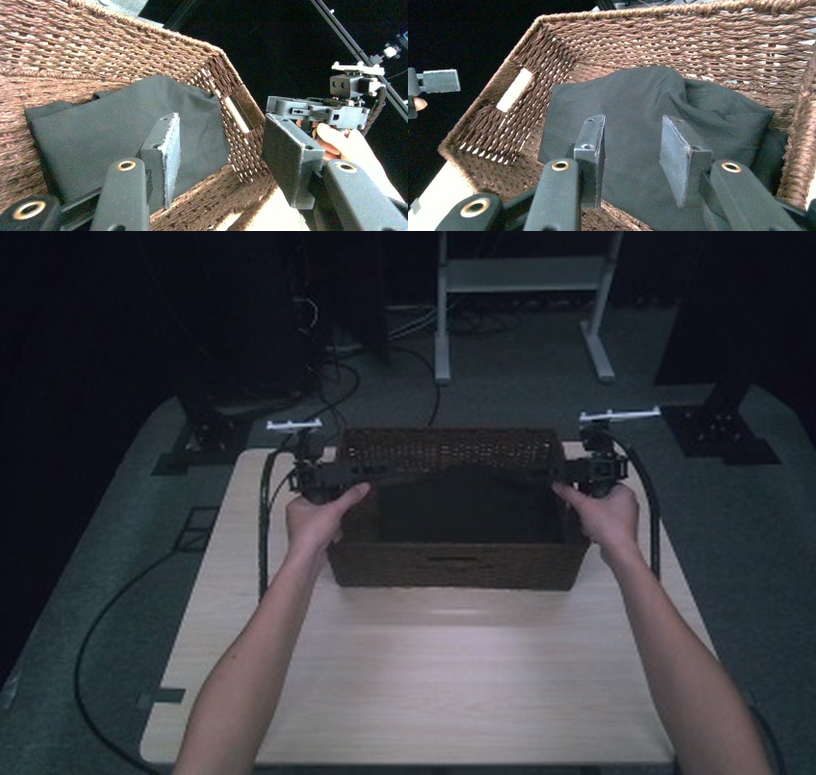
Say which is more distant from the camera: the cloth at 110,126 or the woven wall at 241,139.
woven wall
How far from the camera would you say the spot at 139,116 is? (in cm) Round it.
25
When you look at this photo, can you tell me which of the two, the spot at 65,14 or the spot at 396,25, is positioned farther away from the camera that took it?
spot at 396,25
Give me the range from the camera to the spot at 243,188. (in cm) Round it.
37
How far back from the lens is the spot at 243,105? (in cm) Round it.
39
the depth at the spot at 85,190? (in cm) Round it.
18
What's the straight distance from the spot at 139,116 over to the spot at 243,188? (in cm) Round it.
23
